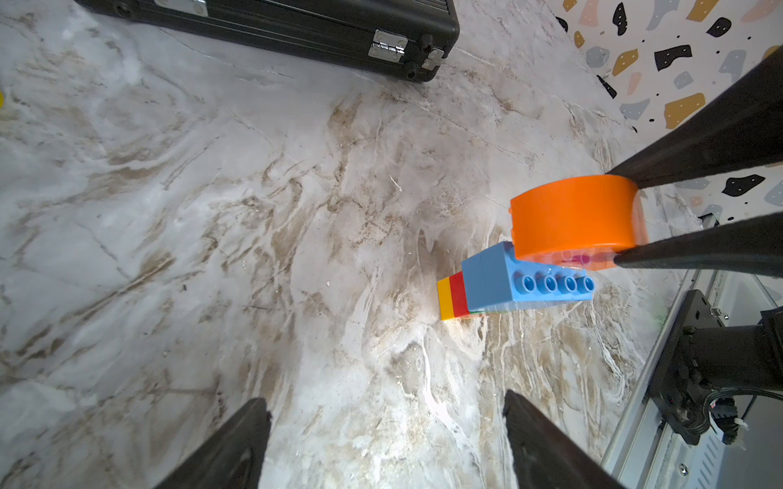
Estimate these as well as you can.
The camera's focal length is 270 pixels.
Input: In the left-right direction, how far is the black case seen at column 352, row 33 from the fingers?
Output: 30 mm left
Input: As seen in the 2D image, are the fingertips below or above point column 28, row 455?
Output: above
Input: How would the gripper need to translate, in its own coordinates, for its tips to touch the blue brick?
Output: 64 mm right, 8 mm up, 62 mm forward
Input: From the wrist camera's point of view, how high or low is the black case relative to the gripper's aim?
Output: 140 mm up
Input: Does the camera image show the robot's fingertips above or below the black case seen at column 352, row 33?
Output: below
